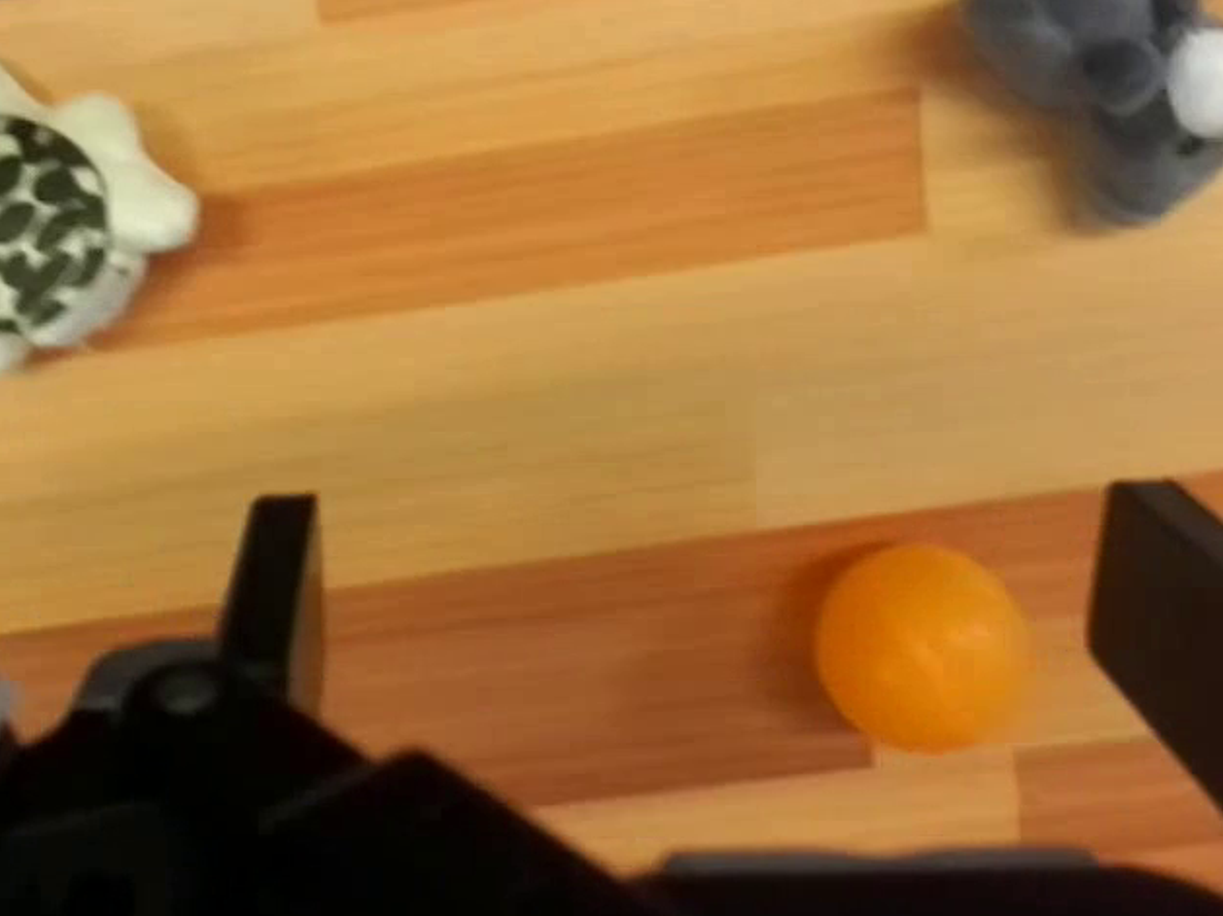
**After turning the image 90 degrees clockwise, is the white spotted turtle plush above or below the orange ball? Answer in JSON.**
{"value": "above"}

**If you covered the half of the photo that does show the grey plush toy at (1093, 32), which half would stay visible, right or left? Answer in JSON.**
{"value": "left"}

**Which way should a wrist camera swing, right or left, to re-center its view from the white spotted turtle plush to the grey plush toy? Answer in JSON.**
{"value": "right"}

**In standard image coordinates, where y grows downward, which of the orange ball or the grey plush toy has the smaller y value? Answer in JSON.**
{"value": "the grey plush toy"}

